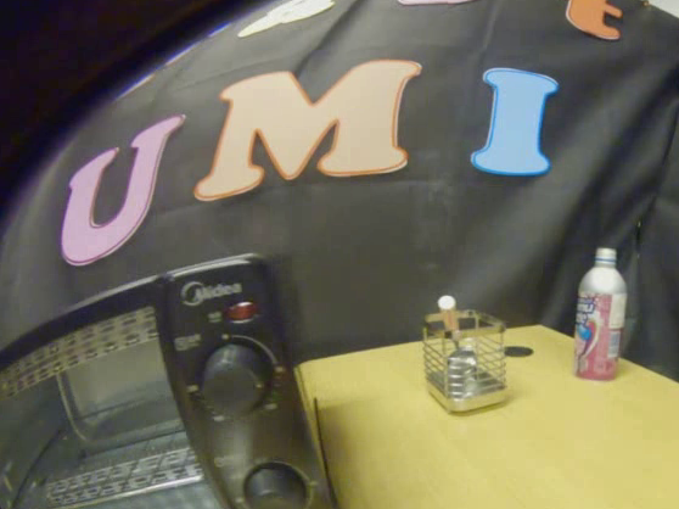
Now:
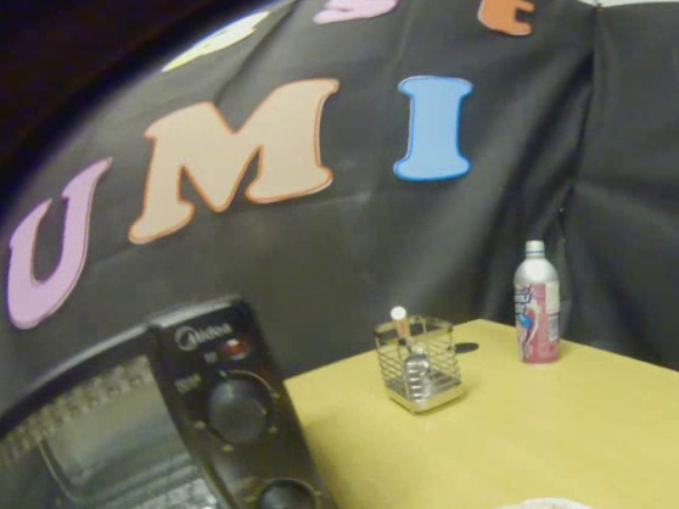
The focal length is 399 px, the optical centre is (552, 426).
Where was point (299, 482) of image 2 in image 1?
[293, 468]
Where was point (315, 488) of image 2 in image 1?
[311, 478]
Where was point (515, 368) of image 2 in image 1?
[566, 381]
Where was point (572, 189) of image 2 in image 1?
[653, 203]
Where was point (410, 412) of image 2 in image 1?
[446, 410]
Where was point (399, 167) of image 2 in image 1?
[477, 158]
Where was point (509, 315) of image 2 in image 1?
[569, 325]
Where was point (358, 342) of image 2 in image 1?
[411, 331]
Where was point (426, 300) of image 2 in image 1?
[488, 297]
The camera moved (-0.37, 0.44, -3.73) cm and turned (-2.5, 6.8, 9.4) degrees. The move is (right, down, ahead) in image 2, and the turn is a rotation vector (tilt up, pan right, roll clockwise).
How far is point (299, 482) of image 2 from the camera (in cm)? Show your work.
Match in image 1: (293, 468)
Lens distortion: too large to triangulate
Depth by eye ≈ 20.9 cm
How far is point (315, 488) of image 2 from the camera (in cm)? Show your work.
Match in image 1: (311, 478)
Lens distortion: too large to triangulate
Depth by eye ≈ 22.0 cm
